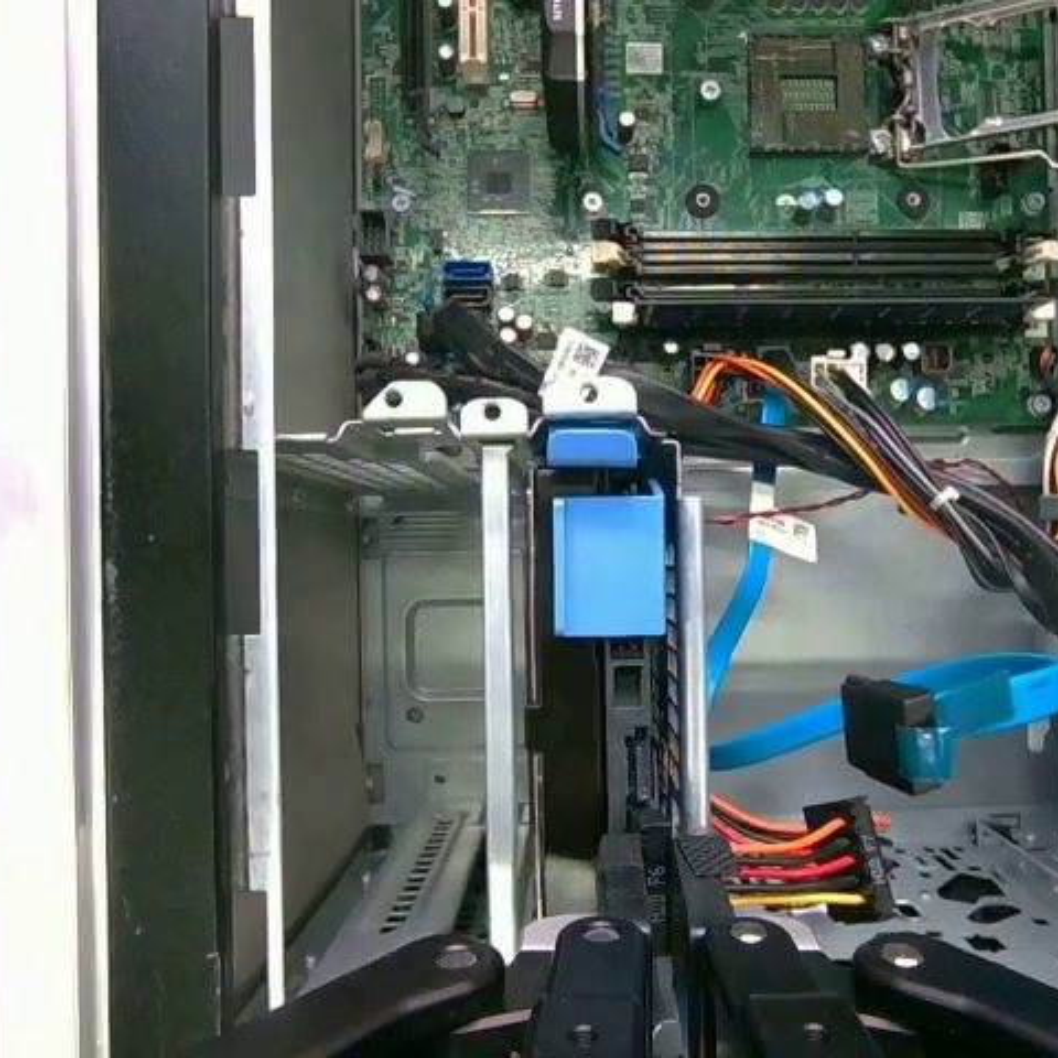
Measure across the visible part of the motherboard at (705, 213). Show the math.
Real size: about 24.0 cm
Edges: (360, 213), (1048, 213)
Apparent size = 1048 - 360 = 688 px
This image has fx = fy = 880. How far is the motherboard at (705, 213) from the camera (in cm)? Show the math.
Depth = focal length * real size / apparent size = 880 * 24.0 / 688 = 30.7 cm
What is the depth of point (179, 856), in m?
0.144
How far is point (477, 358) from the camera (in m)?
0.250
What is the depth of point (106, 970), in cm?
14.3
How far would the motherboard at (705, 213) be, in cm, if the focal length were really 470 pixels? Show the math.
Depth = focal length * real size / apparent size = 470 * 24.0 / 688 = 16.4 cm
